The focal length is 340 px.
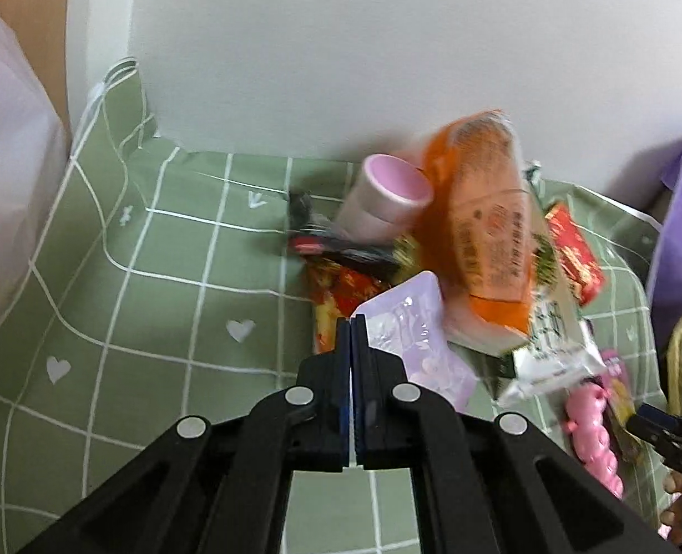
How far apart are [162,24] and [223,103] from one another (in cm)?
7.7

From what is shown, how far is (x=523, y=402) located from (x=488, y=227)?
13.3cm

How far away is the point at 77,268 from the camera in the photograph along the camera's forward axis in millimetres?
122

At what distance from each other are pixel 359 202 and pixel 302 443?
16.3 centimetres

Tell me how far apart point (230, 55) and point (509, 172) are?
0.191 metres

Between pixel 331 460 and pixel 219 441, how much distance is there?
0.085ft

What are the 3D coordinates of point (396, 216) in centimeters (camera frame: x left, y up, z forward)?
(-3.4, 3.6, 20.4)

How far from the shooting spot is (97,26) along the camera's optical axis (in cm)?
11.7

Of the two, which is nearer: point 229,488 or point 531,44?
point 229,488

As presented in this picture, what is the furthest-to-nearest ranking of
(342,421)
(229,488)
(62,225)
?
(62,225), (342,421), (229,488)

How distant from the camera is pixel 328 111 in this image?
0.228 metres

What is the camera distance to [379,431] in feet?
0.241

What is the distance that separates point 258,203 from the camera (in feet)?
0.764

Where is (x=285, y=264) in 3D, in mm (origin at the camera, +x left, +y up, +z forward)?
(35, 8, 214)

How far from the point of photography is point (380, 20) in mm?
175

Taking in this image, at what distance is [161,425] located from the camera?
13.1cm

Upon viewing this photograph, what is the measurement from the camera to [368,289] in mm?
191

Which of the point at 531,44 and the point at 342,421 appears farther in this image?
the point at 531,44

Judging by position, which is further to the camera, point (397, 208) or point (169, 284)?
point (397, 208)

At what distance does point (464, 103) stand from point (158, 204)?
0.234 m

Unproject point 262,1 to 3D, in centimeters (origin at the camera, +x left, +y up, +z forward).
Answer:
(5.0, 16.9, 15.7)

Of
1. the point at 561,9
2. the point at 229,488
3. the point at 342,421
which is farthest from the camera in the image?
the point at 561,9

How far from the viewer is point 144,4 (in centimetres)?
14.0
